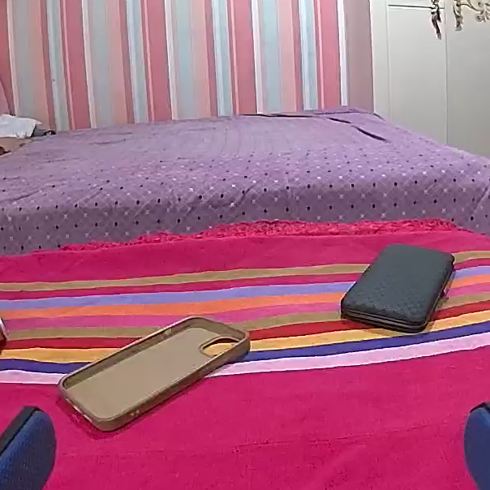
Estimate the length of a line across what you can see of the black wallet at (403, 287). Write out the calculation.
True size ≈ 8.4 cm
Endpoints: (358, 279), (444, 295)
Apparent size = √((444 - 358)² + (295 - 279)²) = 87 px
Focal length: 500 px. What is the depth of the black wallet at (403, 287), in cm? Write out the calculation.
Distance from the camera = focal length · true size / apparent size = 500 · 8.4 / 87 = 48.3 cm
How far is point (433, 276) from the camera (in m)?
0.471
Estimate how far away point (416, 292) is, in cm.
44.5
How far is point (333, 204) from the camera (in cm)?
114.2
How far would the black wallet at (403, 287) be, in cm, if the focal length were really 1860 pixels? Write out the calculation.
Distance from the camera = focal length · true size / apparent size = 1860 · 8.4 / 87 = 179.6 cm
